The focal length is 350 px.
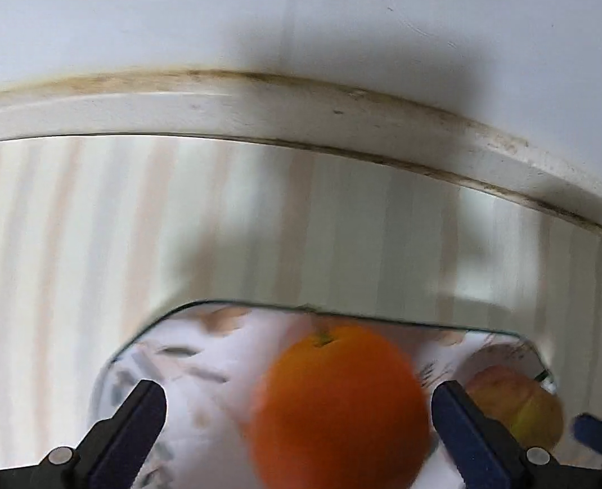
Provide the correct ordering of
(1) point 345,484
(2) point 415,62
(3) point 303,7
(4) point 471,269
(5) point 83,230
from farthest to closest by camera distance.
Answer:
(4) point 471,269 → (5) point 83,230 → (2) point 415,62 → (3) point 303,7 → (1) point 345,484

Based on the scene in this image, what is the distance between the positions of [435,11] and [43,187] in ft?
0.776

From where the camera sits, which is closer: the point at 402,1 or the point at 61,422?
the point at 402,1

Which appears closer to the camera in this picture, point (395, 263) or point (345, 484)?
point (345, 484)

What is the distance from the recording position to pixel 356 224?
19.6 centimetres

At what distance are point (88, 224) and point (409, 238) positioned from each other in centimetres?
19.1

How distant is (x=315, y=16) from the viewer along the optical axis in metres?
0.127

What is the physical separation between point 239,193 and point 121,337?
0.344ft

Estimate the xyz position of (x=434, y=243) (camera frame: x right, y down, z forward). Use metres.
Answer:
(0.081, -0.002, 0.200)

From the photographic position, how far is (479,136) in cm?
17.9

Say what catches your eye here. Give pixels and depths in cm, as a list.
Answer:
- apple (526, 404): 11.9 cm
- floral plate (206, 409): 16.0 cm
- orange (341, 424): 10.1 cm

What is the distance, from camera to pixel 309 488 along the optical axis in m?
0.100

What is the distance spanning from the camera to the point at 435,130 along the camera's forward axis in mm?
183

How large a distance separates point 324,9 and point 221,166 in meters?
0.105

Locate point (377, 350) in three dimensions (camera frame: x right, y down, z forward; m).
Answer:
(0.026, 0.036, 0.112)

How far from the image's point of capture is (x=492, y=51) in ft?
0.407

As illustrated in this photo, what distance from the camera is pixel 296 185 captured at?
0.196 meters

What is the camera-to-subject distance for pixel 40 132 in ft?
0.602
